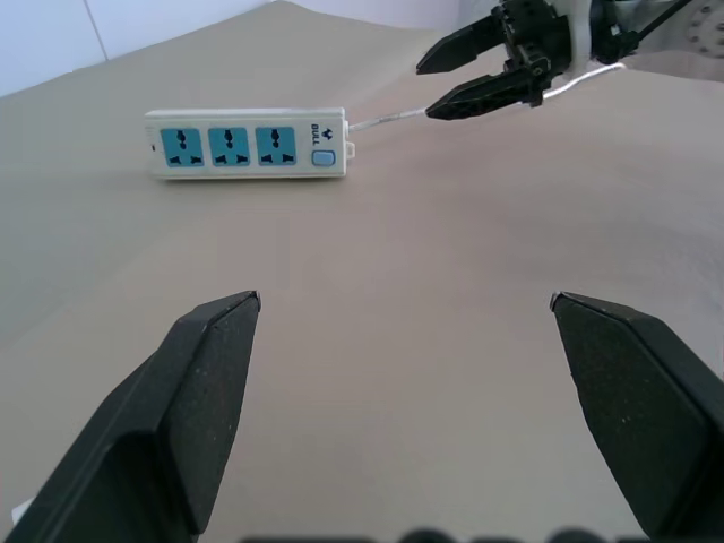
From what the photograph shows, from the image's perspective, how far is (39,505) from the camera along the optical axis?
0.051 meters

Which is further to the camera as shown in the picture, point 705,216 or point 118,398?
point 705,216

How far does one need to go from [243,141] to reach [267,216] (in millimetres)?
68

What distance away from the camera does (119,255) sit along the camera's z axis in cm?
33.2

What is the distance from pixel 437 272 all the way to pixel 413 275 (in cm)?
1.8

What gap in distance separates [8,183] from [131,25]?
0.356m

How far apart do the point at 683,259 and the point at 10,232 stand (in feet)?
1.719

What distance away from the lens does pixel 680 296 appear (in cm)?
30.7

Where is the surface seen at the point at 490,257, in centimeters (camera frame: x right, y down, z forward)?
(9.6, -1.2, 33.4)

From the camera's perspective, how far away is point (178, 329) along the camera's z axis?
0.074 m

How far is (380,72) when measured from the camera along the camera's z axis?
0.585 metres

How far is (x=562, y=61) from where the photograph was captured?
12.53 inches

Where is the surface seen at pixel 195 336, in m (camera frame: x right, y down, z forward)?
(-0.027, 0.010, 0.073)

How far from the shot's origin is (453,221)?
363 millimetres

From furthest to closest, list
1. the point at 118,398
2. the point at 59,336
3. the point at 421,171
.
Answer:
the point at 421,171
the point at 59,336
the point at 118,398

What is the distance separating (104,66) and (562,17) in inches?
23.00

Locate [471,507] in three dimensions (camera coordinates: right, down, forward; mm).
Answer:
(52, 112, 211)

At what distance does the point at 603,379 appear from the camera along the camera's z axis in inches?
3.24

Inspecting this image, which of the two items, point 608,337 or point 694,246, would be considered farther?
point 694,246

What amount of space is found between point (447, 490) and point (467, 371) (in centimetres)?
7.1

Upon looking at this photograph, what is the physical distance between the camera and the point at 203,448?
0.069 metres

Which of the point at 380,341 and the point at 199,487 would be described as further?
the point at 380,341

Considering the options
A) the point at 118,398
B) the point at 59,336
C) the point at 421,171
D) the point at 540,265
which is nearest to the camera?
the point at 118,398
